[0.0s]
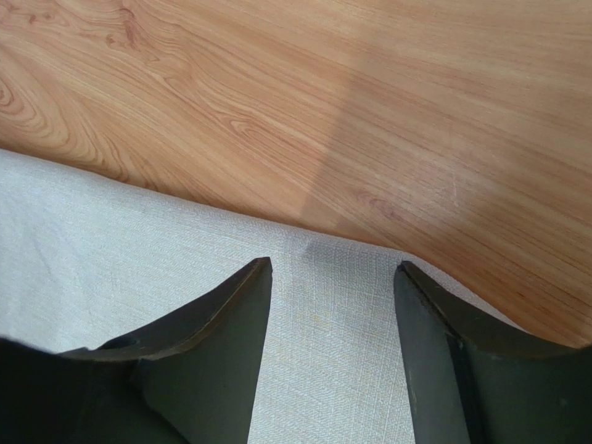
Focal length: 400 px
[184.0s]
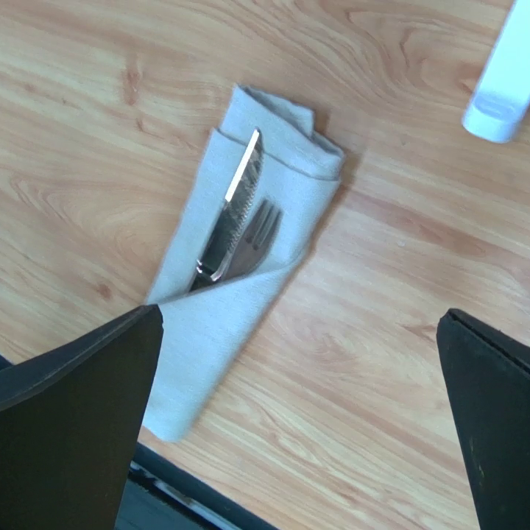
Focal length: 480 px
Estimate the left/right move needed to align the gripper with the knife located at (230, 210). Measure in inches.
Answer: left 1.8 in
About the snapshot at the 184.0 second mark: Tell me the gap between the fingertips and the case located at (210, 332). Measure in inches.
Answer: 8.1 in
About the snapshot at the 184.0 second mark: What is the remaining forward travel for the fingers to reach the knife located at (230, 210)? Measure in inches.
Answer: 6.0 in
